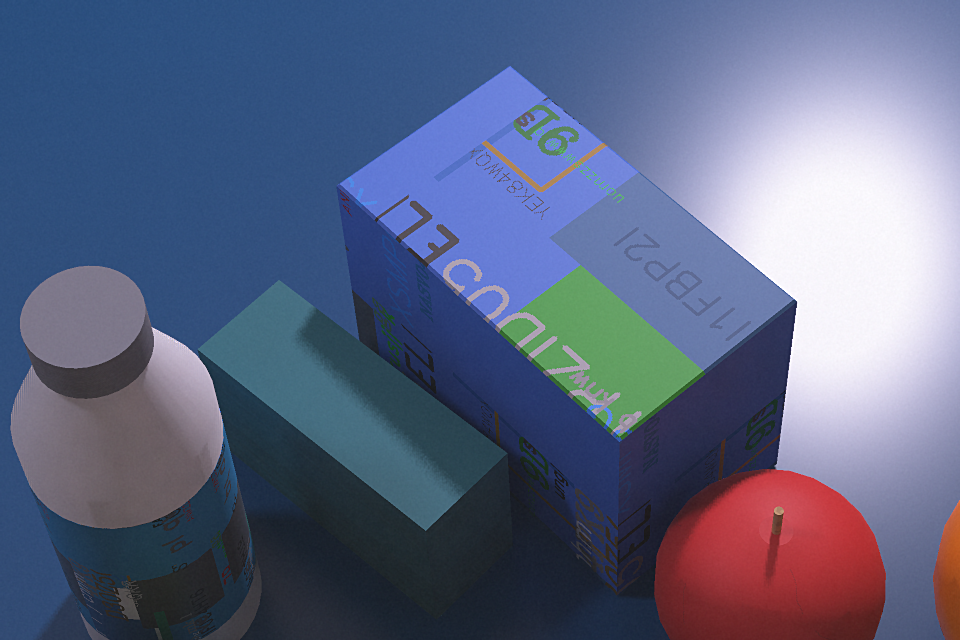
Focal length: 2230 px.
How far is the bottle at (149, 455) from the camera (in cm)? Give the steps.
Real size: about 5.1 cm
Edges: (29, 485), (226, 436)
Size in pixels = sqrt((226 - 29)^2 + (485 - 436)^2) = 203 px
Depth = focal length * real size / size in pixels = 2230 * 5.1 / 203 = 56.0 cm
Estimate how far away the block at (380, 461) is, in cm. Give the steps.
Real size: about 10.3 cm
Edges: (220, 331), (498, 558)
Size in pixels = sqrt((498 - 220)^2 + (558 - 331)^2) = 359 px
Depth = focal length * real size / size in pixels = 2230 * 10.3 / 359 = 64.0 cm
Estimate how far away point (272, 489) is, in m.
0.662
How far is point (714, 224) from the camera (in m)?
0.713
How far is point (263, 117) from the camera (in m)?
0.747
